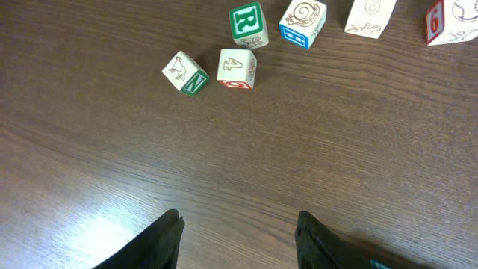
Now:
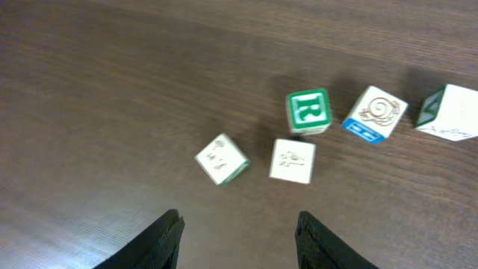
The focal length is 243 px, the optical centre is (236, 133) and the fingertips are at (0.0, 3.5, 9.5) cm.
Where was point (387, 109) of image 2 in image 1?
[309, 12]
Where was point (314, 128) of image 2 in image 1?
[251, 37]
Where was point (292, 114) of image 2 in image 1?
[233, 27]
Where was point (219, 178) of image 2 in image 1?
[180, 86]
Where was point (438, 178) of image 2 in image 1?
[361, 72]
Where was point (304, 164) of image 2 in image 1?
[242, 66]
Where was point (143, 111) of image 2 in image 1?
[126, 46]
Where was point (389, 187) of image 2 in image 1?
[320, 84]
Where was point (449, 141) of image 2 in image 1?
[373, 39]
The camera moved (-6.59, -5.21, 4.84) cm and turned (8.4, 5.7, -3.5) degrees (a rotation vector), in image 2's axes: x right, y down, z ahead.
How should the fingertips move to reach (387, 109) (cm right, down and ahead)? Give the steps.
Same point in image 1: (309, 12)
Lens distortion: small
Corrected for the turn = (309, 12) rotated by (-8.4, -5.7, 3.5) degrees = (286, 60)
Parallax in x = 286 - 387 = -101 px
Pixels from centre = 286 - 236 = 50 px
Depth = (focal length × move right - pixels from centre × move ahead) / parallax = (243 × (-6.59) - 50 × 4.84) / (-101) = (-1601.37 - 242) / (-101) = -1843.37 / (-101) = 18.3 cm
Right of the camera = (x - centre x) × depth / focal length = (387 - 236) × 18.3 / 243 = 11.4 cm
Down from the camera = (y - centre y) × depth / focal length = (109 - 133) × 18.3 / 243 = -1.8 cm
From the fingertips = (right, down, depth) - fingertips = (11.4, -1.8, 18.3) - (0.0, 3.5, 9.5) = (11.4, -5.3, 8.8) cm
Is that point where the fingertips would close? no
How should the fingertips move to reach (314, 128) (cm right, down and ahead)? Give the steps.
Same point in image 1: (251, 37)
Lens distortion: small
Corrected for the turn = (251, 37) rotated by (-8.4, -5.7, 3.5) degrees = (231, 77)
Parallax in x = 231 - 314 = -83 px
Pixels from centre = 231 - 236 = -5 px
Depth = (focal length × move right - pixels from centre × move ahead) / parallax = (243 × (-6.59) - (-5) × 4.84) / (-83) = (-1601.37 - (-24.2)) / (-83) = -1577.17 / (-83) = 19.0 cm
Right of the camera = (x - centre x) × depth / focal length = (314 - 236) × 19.0 / 243 = 6.1 cm
Down from the camera = (y - centre y) × depth / focal length = (128 - 133) × 19.0 / 243 = -0.4 cm
From the fingertips = (right, down, depth) - fingertips = (6.1, -0.4, 19.0) - (0.0, 3.5, 9.5) = (6.1, -3.9, 9.5) cm
Is that point where the fingertips would close? no
